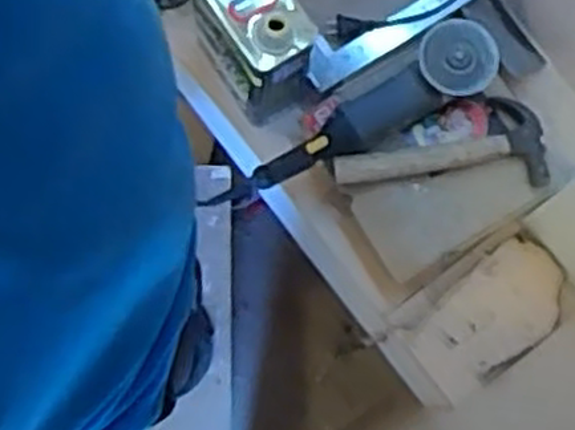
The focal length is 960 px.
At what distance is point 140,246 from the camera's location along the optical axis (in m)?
0.435

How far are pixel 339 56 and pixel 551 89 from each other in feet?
1.068

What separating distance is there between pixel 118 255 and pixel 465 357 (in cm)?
91.6

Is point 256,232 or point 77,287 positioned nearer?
point 77,287

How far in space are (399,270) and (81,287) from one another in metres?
0.868

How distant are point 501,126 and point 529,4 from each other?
16.7cm

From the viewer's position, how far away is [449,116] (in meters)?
1.246

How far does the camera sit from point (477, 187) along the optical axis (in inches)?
48.70

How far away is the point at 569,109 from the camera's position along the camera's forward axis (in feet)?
4.387

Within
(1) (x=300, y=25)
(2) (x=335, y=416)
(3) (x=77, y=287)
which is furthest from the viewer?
(2) (x=335, y=416)

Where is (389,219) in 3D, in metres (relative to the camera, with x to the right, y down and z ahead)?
(0.132, 0.006, 1.237)

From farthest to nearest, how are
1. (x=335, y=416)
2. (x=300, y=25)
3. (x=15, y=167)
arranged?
(x=335, y=416), (x=300, y=25), (x=15, y=167)

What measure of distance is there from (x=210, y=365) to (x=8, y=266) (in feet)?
3.901

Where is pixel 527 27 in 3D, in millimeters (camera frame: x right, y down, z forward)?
(324, -253, 1280)

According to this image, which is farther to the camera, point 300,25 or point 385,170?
point 385,170

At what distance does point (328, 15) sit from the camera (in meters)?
1.257

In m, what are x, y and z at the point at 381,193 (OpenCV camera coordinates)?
(0.122, -0.029, 1.237)

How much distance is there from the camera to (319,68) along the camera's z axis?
1257mm

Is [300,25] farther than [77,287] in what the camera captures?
Yes

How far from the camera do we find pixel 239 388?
2.009 metres

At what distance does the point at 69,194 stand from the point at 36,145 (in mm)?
33

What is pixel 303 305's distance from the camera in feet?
6.711

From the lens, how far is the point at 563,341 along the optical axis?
4.088 ft
